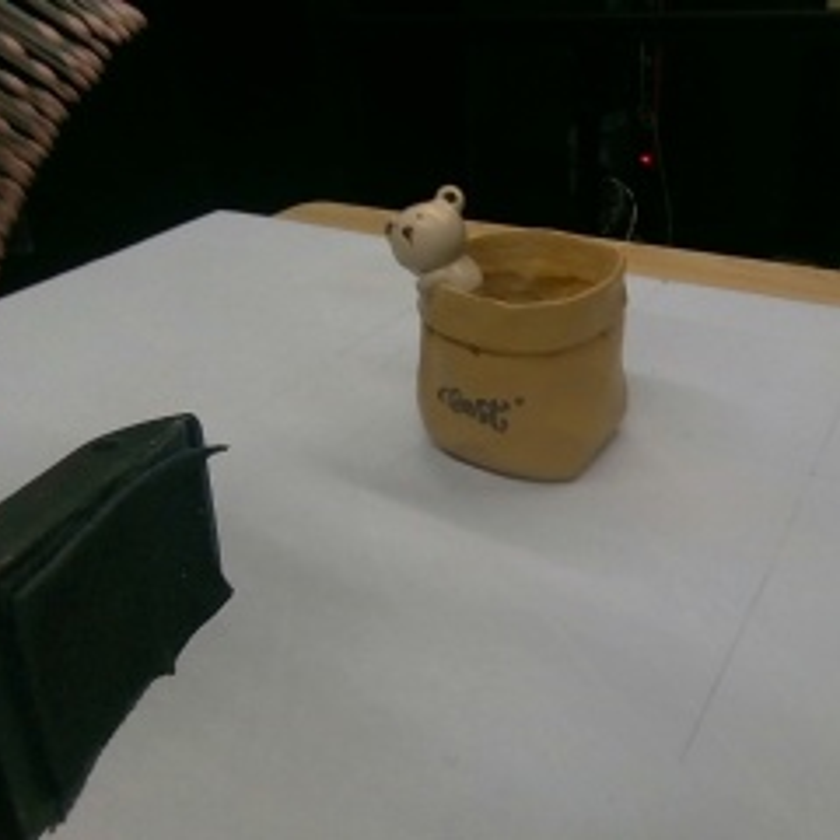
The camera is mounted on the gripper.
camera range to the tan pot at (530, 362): 26 cm
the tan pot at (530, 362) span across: 7 cm
